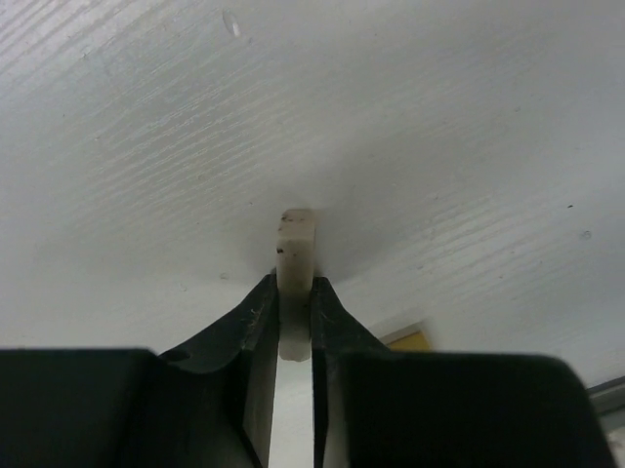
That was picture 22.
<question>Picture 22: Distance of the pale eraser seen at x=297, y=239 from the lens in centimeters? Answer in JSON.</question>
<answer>{"answer_cm": 11.9}</answer>
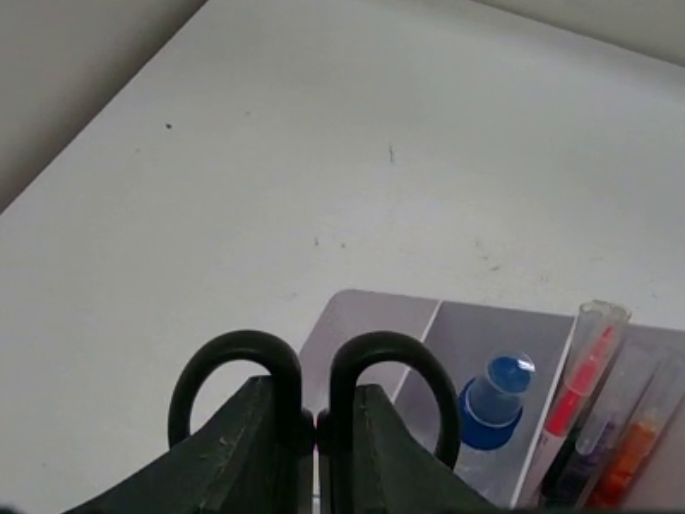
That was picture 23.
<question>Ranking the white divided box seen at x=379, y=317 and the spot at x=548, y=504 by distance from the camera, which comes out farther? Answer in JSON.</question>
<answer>{"answer": "white divided box seen at x=379, y=317"}</answer>
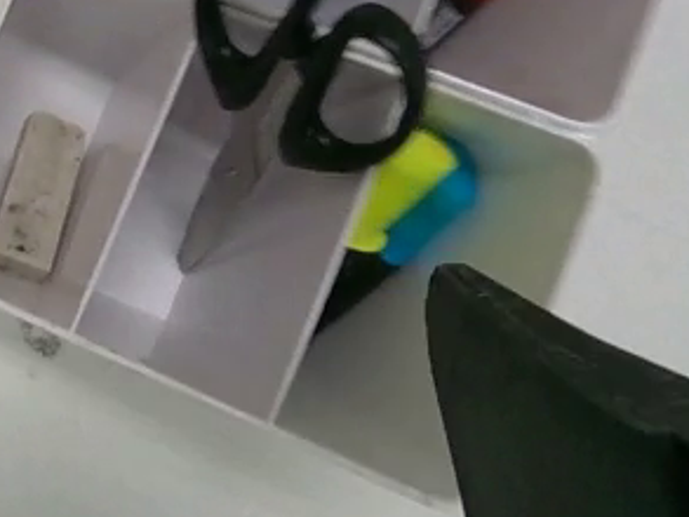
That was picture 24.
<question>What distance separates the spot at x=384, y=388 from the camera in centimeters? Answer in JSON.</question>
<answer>{"answer_cm": 27.1}</answer>
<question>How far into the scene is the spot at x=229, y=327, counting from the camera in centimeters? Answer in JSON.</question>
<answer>{"answer_cm": 27.1}</answer>
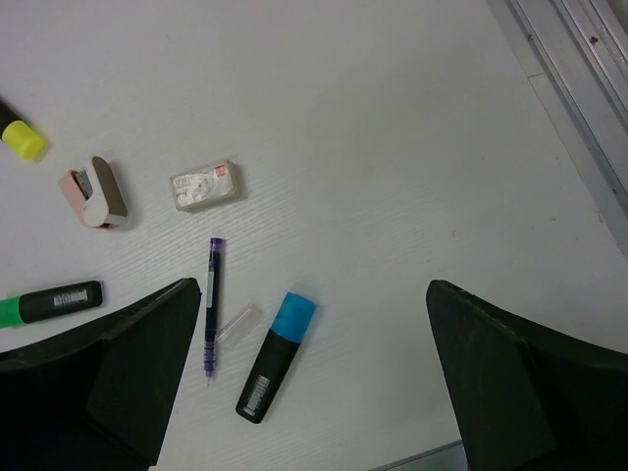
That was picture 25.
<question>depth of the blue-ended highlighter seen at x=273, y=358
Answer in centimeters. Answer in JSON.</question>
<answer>{"answer_cm": 29.7}</answer>
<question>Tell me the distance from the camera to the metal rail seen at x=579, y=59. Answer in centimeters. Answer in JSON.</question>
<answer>{"answer_cm": 30.9}</answer>
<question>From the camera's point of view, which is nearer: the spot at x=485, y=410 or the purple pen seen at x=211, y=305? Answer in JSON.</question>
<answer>{"answer": "spot at x=485, y=410"}</answer>
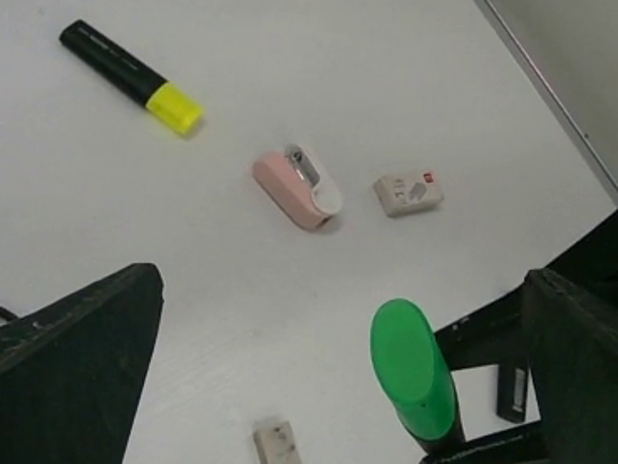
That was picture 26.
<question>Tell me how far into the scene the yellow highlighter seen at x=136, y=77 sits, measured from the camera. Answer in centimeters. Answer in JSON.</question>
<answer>{"answer_cm": 44.8}</answer>
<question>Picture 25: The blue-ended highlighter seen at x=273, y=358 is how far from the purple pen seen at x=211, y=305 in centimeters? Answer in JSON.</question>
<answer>{"answer_cm": 6.8}</answer>
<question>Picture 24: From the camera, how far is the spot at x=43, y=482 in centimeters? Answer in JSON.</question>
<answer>{"answer_cm": 32.1}</answer>
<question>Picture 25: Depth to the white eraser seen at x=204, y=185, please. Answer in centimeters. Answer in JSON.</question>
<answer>{"answer_cm": 32.0}</answer>
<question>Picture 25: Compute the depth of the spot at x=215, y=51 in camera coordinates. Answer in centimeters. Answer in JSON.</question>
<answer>{"answer_cm": 34.7}</answer>
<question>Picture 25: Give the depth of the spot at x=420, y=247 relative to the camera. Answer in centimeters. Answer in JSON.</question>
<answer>{"answer_cm": 30.0}</answer>
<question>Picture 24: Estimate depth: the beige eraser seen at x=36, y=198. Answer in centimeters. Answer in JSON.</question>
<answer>{"answer_cm": 28.6}</answer>
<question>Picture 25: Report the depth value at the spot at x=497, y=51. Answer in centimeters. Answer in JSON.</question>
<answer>{"answer_cm": 30.3}</answer>
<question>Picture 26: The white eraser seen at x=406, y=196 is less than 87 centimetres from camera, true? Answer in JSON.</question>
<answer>{"answer": true}</answer>
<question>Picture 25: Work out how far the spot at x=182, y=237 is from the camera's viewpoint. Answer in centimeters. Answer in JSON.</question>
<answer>{"answer_cm": 33.6}</answer>
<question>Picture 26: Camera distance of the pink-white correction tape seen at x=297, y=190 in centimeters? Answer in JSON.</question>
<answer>{"answer_cm": 45.9}</answer>
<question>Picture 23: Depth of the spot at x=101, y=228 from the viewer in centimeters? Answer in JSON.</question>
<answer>{"answer_cm": 40.5}</answer>
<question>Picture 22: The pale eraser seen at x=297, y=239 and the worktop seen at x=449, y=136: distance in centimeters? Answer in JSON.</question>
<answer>{"answer_cm": 6.0}</answer>
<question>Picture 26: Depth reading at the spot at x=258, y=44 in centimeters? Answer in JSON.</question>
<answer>{"answer_cm": 53.7}</answer>
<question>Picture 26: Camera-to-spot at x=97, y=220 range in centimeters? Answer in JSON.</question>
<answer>{"answer_cm": 40.7}</answer>
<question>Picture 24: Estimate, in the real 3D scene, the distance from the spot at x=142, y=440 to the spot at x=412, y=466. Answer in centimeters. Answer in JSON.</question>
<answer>{"answer_cm": 13.1}</answer>
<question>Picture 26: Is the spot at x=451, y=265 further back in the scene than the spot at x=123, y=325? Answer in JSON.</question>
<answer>{"answer": true}</answer>
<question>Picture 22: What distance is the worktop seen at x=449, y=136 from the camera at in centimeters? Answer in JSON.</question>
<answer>{"answer_cm": 12.4}</answer>
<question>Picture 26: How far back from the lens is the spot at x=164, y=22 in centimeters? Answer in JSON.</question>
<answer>{"answer_cm": 50.1}</answer>
